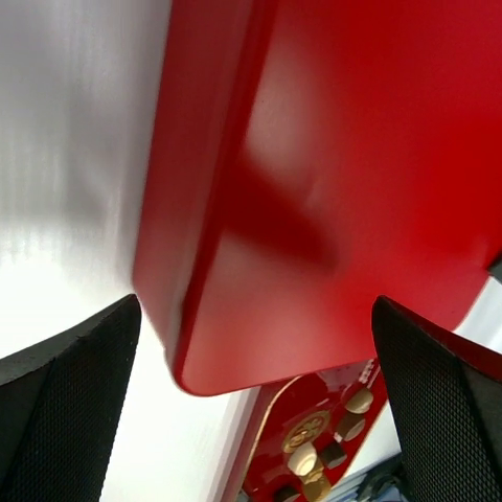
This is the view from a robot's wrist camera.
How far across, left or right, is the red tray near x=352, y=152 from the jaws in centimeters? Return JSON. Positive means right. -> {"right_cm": 3.2}
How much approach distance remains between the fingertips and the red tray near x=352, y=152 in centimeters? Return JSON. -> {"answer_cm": 2.6}
